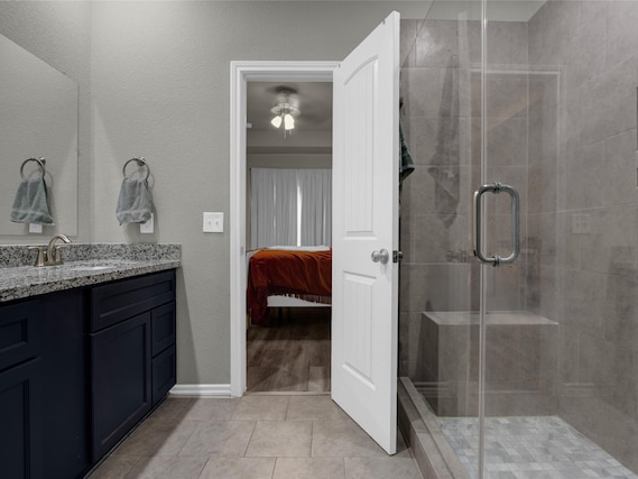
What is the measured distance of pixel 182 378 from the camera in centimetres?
222

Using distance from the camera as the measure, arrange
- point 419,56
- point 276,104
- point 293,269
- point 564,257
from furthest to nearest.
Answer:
point 276,104 > point 293,269 > point 419,56 > point 564,257

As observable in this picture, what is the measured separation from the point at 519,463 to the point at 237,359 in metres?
1.55

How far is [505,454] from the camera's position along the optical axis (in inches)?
48.1

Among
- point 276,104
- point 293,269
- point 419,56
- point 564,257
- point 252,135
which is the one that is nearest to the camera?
point 564,257

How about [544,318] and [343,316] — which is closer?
[544,318]

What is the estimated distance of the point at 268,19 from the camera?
2190 millimetres

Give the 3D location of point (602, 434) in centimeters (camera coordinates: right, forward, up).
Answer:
(94, 114, -64)

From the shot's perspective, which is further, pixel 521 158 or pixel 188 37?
pixel 188 37

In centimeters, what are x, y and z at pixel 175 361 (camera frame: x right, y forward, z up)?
(-89, 219, -76)

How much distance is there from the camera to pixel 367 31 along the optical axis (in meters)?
2.18

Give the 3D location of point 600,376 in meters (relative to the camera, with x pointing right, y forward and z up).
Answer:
(0.94, 1.16, -0.46)

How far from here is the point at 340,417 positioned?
1.94 m

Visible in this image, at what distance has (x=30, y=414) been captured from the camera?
3.63 ft

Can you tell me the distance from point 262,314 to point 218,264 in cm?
142

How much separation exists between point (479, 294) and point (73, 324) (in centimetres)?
151

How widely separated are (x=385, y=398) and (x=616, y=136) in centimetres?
133

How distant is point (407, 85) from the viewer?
78.9 inches

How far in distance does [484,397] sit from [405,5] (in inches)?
87.1

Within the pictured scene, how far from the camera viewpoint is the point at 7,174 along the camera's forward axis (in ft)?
5.63

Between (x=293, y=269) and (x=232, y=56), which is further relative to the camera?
(x=293, y=269)

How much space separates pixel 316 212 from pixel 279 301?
312 centimetres

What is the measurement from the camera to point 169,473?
1486mm
